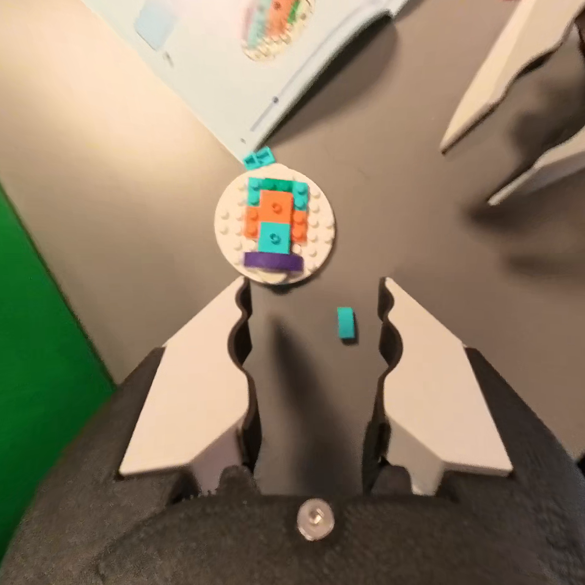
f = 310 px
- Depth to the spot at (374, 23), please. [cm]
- 18.1 centimetres.
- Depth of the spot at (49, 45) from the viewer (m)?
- Around 0.180 metres.
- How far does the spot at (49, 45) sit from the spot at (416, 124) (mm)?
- Close to 200 millimetres.
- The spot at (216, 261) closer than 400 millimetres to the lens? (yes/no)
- yes
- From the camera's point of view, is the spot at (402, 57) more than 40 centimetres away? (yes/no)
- no
